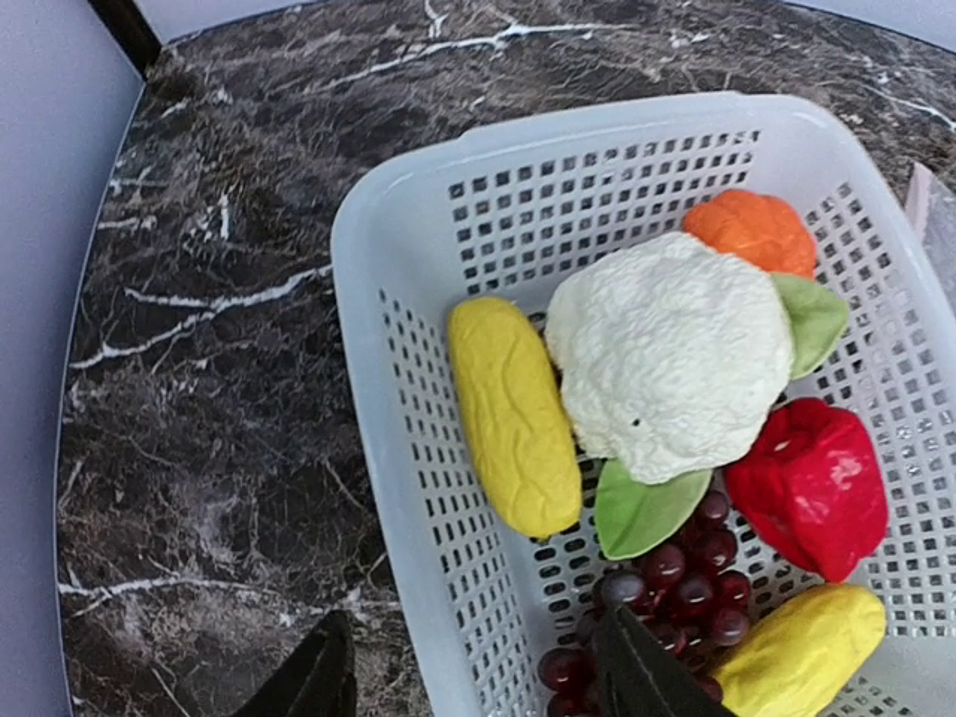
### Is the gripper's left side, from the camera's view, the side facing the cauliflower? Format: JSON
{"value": "no"}

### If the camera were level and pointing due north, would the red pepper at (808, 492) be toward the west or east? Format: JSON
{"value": "east"}

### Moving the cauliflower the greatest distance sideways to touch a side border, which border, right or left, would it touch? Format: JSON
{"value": "left"}

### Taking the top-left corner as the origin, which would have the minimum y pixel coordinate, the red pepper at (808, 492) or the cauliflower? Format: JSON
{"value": "the cauliflower"}

